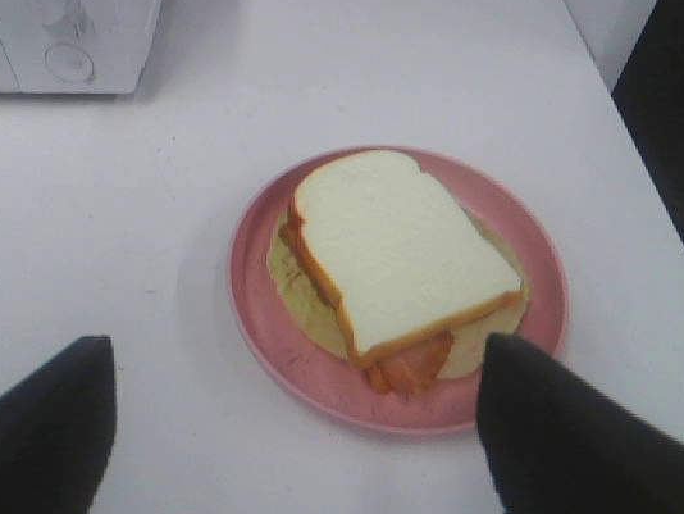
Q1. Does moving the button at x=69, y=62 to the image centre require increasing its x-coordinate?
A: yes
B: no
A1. A

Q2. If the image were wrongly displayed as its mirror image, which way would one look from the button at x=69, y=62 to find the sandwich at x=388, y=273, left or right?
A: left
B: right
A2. A

